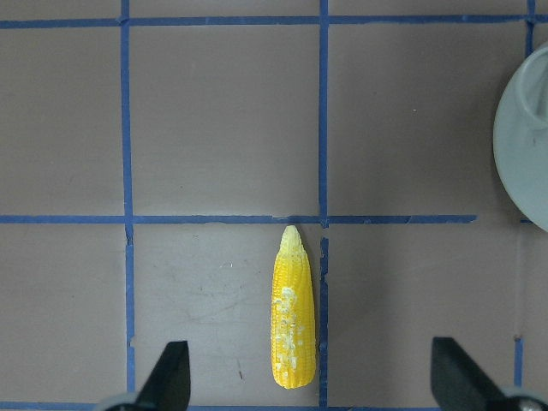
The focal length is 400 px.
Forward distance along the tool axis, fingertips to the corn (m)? 0.276 metres
